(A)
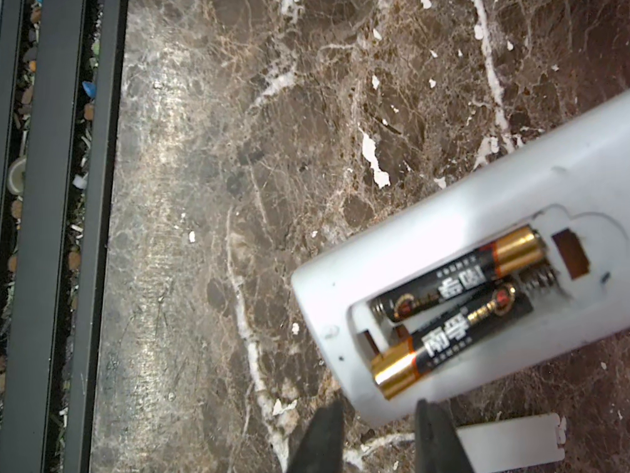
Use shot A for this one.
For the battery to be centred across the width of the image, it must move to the left.
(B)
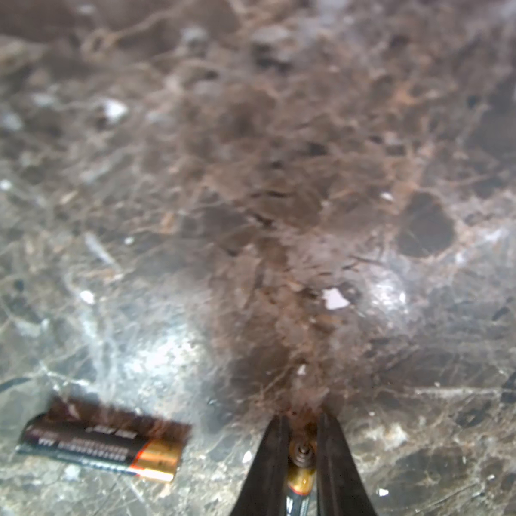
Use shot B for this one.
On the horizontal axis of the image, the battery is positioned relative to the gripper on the left.
